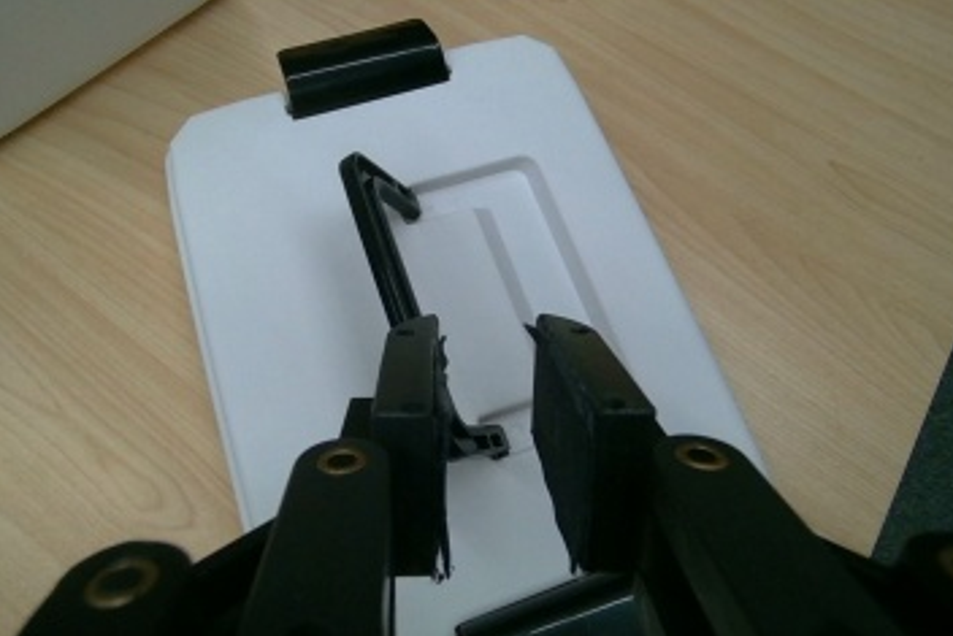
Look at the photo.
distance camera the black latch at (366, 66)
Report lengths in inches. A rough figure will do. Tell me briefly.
The black latch at (366, 66) has a depth from the camera of 9 inches.

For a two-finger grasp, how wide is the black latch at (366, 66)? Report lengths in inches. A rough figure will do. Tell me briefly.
The width across the black latch at (366, 66) works out to 1 inch.

